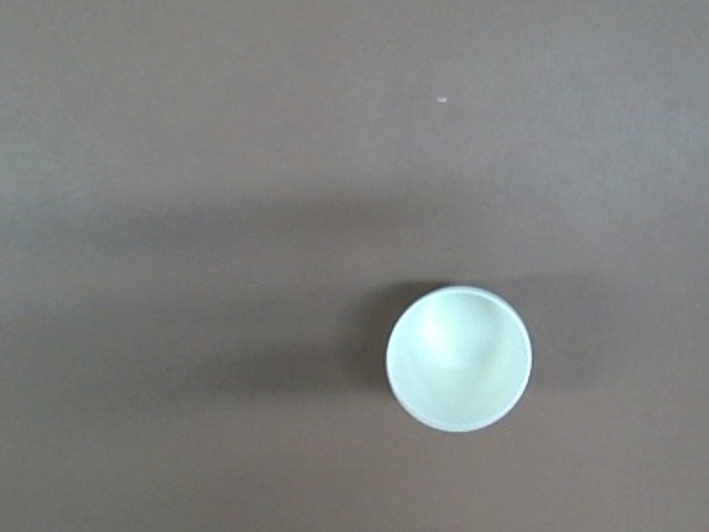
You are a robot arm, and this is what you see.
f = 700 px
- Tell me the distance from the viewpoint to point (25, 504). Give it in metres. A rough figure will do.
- 0.50 meters.
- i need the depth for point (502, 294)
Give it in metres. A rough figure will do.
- 0.43 meters.
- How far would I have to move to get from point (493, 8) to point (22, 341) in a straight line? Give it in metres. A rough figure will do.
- 0.37 meters.
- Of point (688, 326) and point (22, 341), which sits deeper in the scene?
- Point (22, 341).
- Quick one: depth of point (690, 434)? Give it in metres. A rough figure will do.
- 0.42 meters.
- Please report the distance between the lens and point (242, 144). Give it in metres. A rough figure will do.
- 0.44 meters.
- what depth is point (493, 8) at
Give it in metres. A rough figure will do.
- 0.41 meters.
